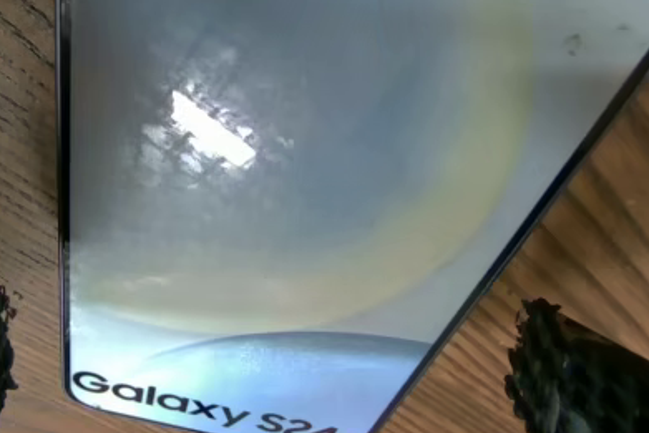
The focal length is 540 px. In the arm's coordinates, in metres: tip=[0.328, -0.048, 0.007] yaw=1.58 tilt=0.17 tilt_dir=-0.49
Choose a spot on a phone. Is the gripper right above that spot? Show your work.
Phone: at (369, 25)
Where the gripper would land: (270, 270)
Gap right in the image ≈ 0.013 m
Gap up in the image ≈ 0.052 m
Image right, in the arm's axes = (cos(yaw), sin(yaw)) = (cos(1.58), sin(1.58)) = (-0.009, 1.000)
Image up, in the arm's axes = (-sin(yaw), cos(yaw)) = (-1.000, -0.009)
Move = gap right × image right + gap up × image up = 0.013 × (-0.009, 1.000) + 0.052 × (-1.000, -0.009) = (-0.052, 0.013) m
New position = tip + move = (0.328, -0.048) + (-0.052, 0.013) = (0.276, -0.035) m
Length of the move = √((-0.052)² + 0.013²) = 0.054 m
Lined up (within 0.02 m)? 0.054 ≥ 0.02, so no
